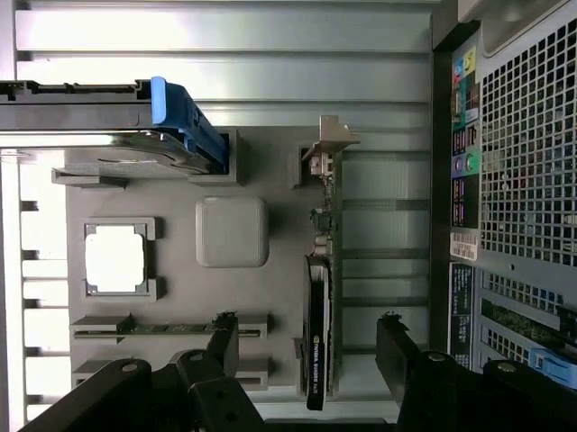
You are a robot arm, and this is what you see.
What's the spatial distance between the silver end bracket seen at (331, 143) and the spot at (353, 400)? Answer in inches. Tell me briefly. Roughly 8.9 in.
What depth does the camera see the silver end bracket seen at (331, 143) at? Answer in inches. Tell me briefly. Maybe 6.6 in.
Find the distance between the blue-handled drive seen at (185, 121) and the spot at (467, 279). Answer in inches. Tell me briefly. roughly 9.5 in
